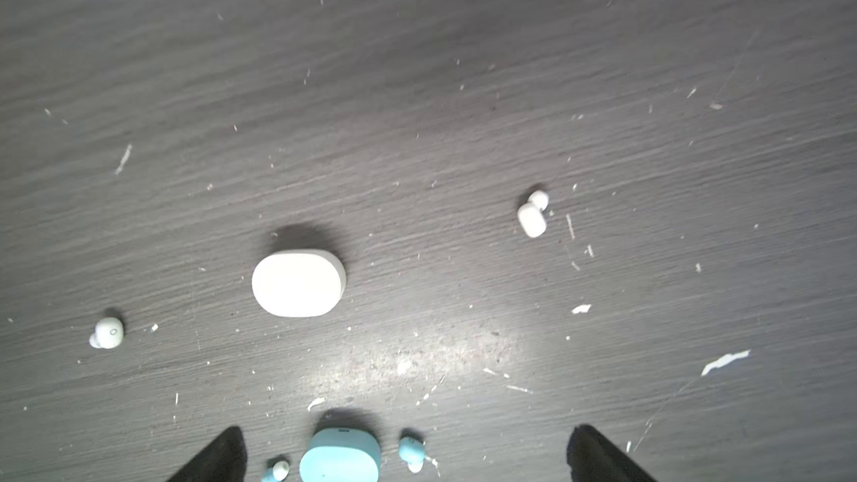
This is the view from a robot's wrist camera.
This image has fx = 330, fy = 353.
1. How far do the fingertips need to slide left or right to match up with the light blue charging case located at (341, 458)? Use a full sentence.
In the left-right direction, the light blue charging case is displaced from the claw by 4.9 cm to the left.
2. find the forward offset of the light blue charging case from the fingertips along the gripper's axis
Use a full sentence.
Counting only the direction the gripper points, the light blue charging case is ahead of the jaw tips by 9.1 cm.
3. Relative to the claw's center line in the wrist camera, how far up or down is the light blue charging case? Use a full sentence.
The vertical component of the light blue charging case's offset from the gripper axis, in the wrist image, is 14.5 cm down.
